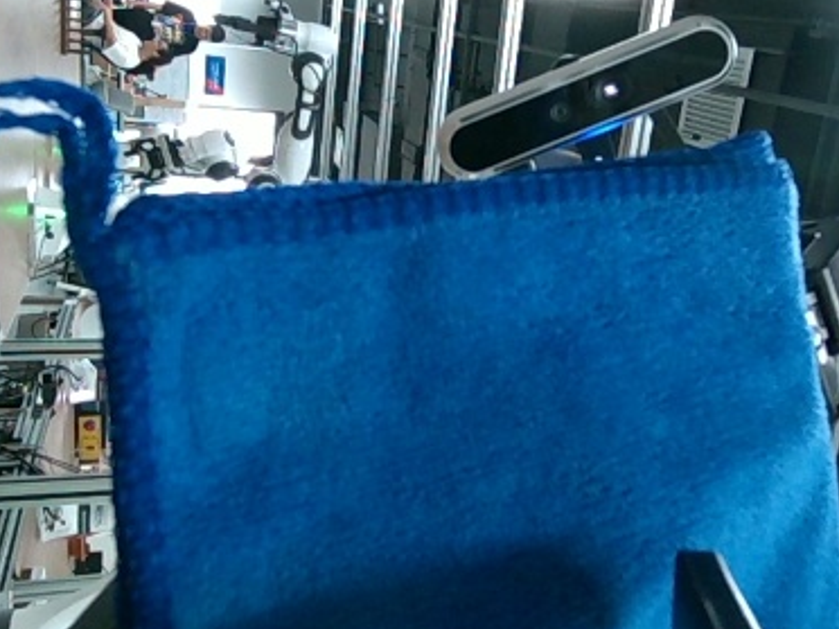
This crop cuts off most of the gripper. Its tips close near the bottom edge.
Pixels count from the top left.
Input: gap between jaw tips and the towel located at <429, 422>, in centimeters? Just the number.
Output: 5.0
